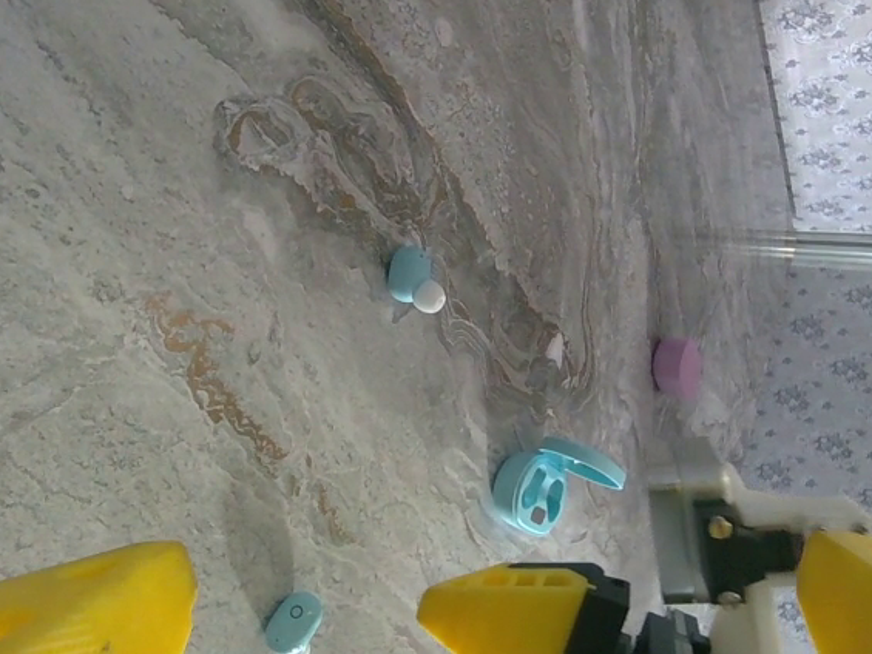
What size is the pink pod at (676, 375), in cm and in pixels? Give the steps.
Real span ≈ 4.8 cm
Endpoints: (676, 338), (676, 398)
Span in pixels = 398 - 338 = 60 px
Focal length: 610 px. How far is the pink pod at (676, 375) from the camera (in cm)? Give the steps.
Distance from the camera = focal length * real span / span in pixels = 610 * 4.8 / 60 = 48.8 cm
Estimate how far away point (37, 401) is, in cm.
14.6
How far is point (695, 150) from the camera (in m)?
0.490
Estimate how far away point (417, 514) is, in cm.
27.1
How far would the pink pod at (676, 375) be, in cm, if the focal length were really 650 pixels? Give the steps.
Distance from the camera = focal length * real span / span in pixels = 650 * 4.8 / 60 = 52.0 cm
